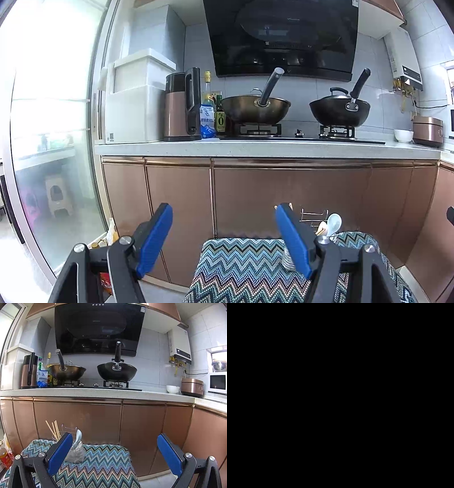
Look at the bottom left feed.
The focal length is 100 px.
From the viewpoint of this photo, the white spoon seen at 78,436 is 378mm away.
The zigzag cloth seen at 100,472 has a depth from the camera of 331mm.
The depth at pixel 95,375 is 1091mm.
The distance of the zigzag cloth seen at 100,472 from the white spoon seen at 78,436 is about 185mm.
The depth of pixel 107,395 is 527mm.
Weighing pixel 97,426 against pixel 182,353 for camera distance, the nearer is pixel 97,426.
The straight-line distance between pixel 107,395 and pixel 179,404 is 511mm.
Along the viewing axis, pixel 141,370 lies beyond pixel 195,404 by 541mm.
